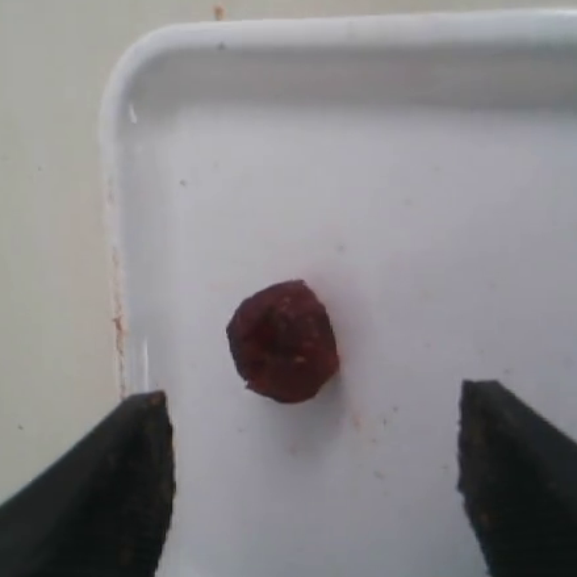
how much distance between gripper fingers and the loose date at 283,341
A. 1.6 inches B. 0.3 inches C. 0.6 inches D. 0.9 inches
A

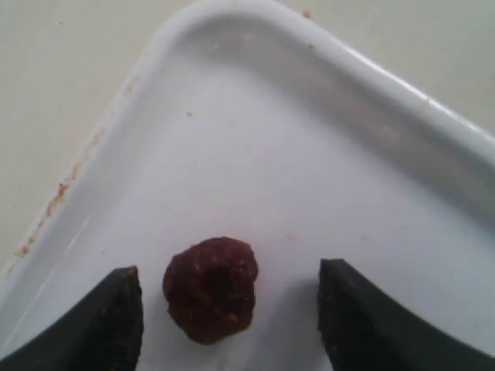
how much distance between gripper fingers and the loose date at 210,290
0.3 inches

